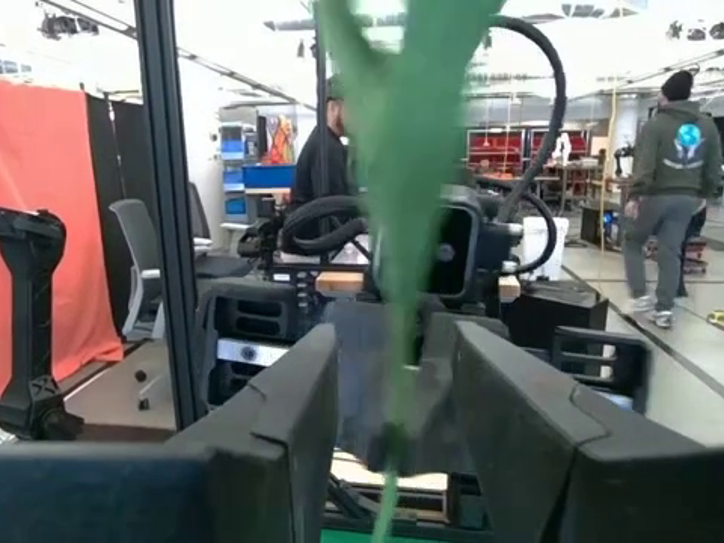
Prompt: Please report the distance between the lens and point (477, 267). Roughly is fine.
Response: 22 cm

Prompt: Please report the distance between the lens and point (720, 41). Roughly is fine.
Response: 464 cm

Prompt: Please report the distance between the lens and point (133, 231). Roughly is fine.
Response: 253 cm

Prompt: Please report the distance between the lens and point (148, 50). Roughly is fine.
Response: 54 cm

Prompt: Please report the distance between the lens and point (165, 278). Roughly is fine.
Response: 60 cm

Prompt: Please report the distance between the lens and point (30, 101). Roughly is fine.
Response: 273 cm

